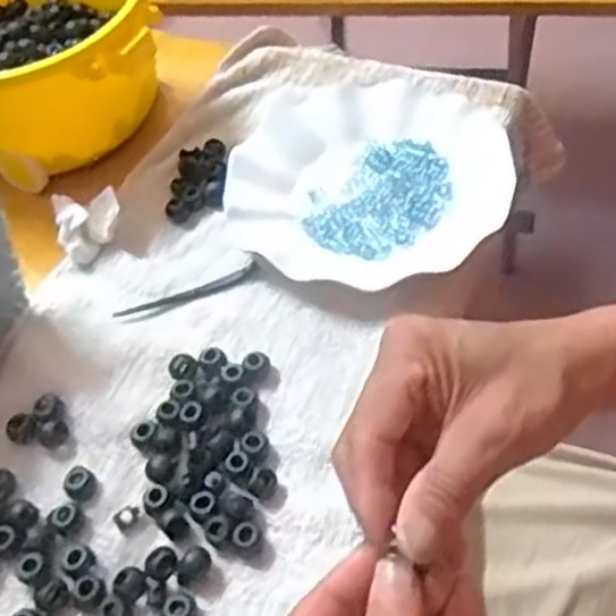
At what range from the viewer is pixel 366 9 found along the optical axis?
73.8 centimetres

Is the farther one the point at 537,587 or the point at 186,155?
the point at 186,155

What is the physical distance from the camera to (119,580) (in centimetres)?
42.9

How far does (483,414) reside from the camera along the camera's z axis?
33.3 cm

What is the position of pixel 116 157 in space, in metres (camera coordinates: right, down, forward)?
(-0.140, -0.114, 0.652)

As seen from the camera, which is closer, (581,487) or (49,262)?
(581,487)

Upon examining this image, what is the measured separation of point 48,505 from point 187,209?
208mm

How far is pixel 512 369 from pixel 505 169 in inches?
8.80

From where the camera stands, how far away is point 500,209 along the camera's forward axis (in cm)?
51.2

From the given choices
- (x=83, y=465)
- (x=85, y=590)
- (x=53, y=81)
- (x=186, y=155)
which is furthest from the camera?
(x=186, y=155)

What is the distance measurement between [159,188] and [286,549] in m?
0.266

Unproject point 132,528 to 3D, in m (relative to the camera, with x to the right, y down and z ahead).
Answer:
(-0.085, 0.108, 0.454)

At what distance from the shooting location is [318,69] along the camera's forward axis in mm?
664

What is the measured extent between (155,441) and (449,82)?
0.348 m

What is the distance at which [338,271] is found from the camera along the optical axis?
51.5 centimetres

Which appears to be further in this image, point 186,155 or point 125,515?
point 186,155

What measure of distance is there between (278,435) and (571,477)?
17.0cm

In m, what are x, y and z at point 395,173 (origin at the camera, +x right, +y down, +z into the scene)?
(0.060, -0.092, 0.575)

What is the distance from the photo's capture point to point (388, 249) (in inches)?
20.94

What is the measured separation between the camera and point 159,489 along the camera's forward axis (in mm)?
453

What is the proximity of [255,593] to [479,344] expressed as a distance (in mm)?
171

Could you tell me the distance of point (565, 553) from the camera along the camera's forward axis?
467 millimetres

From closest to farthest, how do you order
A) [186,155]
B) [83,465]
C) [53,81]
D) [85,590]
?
[85,590] → [83,465] → [53,81] → [186,155]
